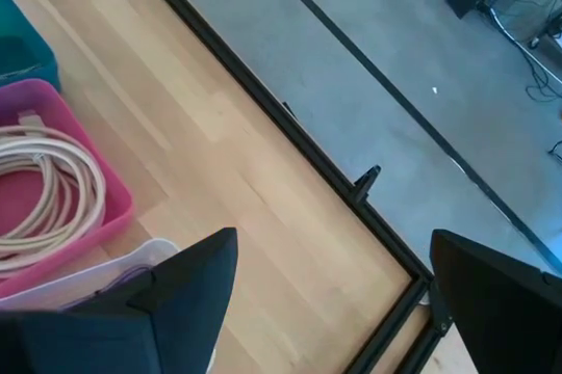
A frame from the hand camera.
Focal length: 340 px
[request] If the photo were rotated 180 degrees, which side would the pink bin at (28, 95) end up on, right or left?
[reply] right
[request] Holding the gripper still, which way must the black frame rail at (352, 191) be shifted, right or left as the camera sees it, to end up at the gripper?
[reply] left
